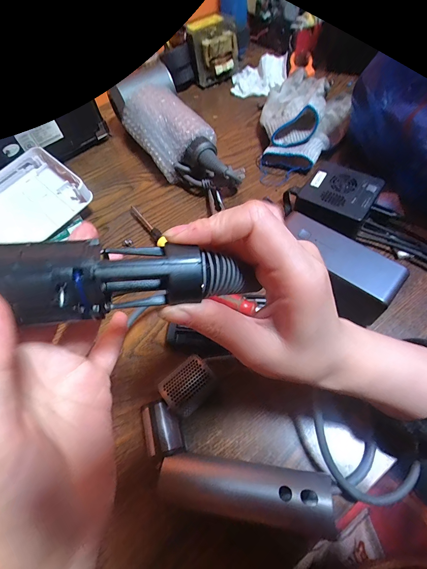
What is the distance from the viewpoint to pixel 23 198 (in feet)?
1.299

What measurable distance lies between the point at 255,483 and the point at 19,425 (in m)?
0.183

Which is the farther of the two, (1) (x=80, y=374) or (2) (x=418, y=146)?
(2) (x=418, y=146)

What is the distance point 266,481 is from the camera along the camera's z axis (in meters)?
0.216

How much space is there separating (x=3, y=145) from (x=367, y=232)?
0.489 meters

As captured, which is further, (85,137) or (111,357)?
(85,137)

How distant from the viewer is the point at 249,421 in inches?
10.41

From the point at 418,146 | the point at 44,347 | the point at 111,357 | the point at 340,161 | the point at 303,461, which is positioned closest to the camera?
the point at 44,347

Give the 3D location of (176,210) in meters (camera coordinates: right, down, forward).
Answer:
(-0.052, -0.102, 0.402)

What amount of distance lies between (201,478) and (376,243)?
0.312 metres

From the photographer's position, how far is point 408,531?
0.334m

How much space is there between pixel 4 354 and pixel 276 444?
0.233 meters

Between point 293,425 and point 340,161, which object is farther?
point 340,161

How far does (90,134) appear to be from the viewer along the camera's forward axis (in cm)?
46.5

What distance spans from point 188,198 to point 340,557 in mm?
457

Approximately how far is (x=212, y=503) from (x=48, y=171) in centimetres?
43.9

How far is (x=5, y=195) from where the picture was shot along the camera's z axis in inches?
15.88

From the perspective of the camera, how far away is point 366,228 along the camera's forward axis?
35.4 centimetres

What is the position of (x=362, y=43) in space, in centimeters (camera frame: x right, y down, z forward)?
(30.4, -49.2, 59.6)

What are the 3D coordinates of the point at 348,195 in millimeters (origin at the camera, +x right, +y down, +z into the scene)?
(153, -100, 330)

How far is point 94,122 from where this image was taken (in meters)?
0.459

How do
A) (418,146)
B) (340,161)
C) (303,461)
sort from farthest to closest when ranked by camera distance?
(340,161)
(418,146)
(303,461)

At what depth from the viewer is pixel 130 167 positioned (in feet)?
1.500
